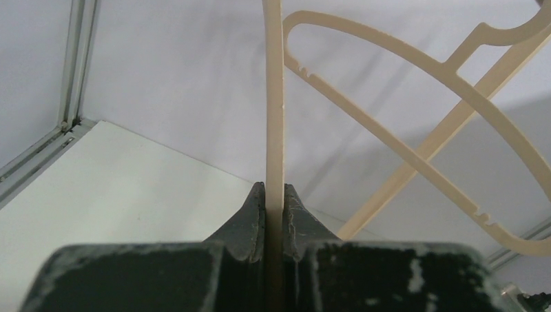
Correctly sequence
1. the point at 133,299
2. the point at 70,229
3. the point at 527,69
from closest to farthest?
1. the point at 133,299
2. the point at 70,229
3. the point at 527,69

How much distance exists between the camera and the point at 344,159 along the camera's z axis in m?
0.707

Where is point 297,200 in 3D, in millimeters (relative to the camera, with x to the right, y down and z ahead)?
(9, 18, 118)

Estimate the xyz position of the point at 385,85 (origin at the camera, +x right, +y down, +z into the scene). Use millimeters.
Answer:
(223, -143, 597)

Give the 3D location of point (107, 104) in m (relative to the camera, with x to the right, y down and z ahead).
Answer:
(-0.366, -0.113, 0.644)

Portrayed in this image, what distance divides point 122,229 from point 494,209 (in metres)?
0.894

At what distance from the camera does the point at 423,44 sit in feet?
1.758

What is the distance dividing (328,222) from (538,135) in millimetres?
514

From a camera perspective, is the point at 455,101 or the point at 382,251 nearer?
the point at 382,251

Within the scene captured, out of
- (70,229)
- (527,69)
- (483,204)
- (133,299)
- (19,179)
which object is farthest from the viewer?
(483,204)

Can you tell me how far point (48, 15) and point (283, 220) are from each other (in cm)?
57.0

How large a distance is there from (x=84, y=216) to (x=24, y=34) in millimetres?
290

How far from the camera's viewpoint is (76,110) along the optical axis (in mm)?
638

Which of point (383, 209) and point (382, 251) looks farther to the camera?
point (383, 209)

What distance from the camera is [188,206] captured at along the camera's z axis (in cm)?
60.8

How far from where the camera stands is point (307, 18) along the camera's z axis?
0.515 meters

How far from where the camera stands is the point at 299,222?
9.5cm

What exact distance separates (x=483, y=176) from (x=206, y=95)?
0.689 meters

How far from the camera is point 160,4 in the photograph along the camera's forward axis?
526 millimetres

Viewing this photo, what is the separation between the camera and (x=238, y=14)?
0.529 meters

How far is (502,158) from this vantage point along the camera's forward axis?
0.687 meters

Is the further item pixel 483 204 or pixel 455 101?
pixel 483 204

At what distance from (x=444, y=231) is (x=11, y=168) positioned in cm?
102.3
